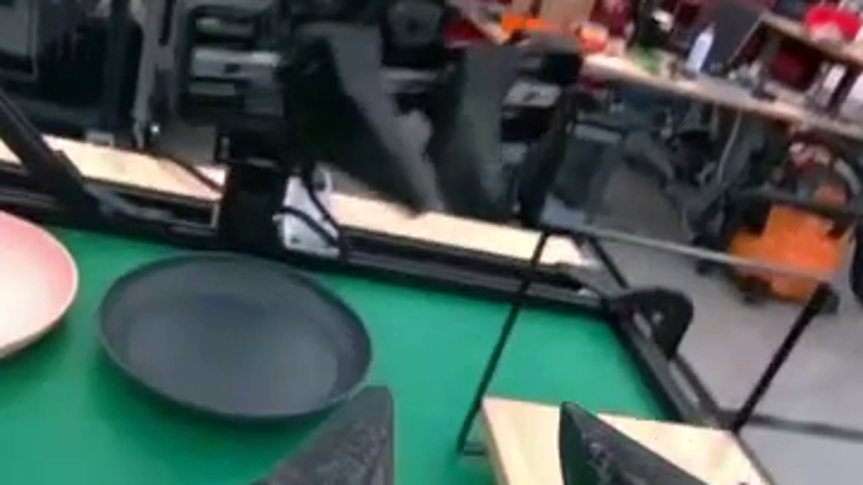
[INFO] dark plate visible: yes
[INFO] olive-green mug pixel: not in this picture
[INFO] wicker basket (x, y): not visible
